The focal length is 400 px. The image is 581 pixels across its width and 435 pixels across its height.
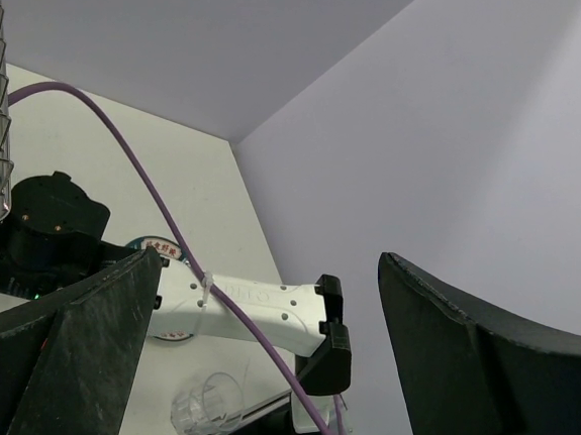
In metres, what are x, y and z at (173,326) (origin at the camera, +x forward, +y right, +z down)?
(0.381, -0.113, 0.105)

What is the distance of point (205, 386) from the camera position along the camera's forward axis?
0.69 meters

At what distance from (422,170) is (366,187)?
141mm

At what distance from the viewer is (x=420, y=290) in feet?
0.34

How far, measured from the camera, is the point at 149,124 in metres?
0.93

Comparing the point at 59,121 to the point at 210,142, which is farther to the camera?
the point at 210,142

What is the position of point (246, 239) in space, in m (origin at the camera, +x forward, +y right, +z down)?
(1.004, -0.113, 0.056)

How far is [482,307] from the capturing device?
0.301 feet

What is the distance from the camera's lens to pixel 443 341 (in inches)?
3.52

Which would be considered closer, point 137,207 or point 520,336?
point 520,336

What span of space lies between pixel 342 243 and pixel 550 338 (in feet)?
3.09

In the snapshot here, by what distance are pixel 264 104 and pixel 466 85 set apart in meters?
0.51

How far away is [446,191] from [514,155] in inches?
5.90

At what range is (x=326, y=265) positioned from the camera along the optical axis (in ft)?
3.36

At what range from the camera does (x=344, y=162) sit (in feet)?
3.35

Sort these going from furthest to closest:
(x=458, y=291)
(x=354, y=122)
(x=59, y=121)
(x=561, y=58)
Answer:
(x=354, y=122) > (x=561, y=58) > (x=59, y=121) > (x=458, y=291)

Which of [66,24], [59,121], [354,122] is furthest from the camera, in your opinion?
[354,122]

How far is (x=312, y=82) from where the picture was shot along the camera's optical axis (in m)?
1.09

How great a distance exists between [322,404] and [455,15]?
0.86 meters

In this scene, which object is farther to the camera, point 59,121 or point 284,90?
point 284,90

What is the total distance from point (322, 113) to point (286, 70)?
151 millimetres

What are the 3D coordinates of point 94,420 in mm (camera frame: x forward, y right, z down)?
(99, -50, 52)

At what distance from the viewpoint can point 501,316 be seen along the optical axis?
0.09 meters
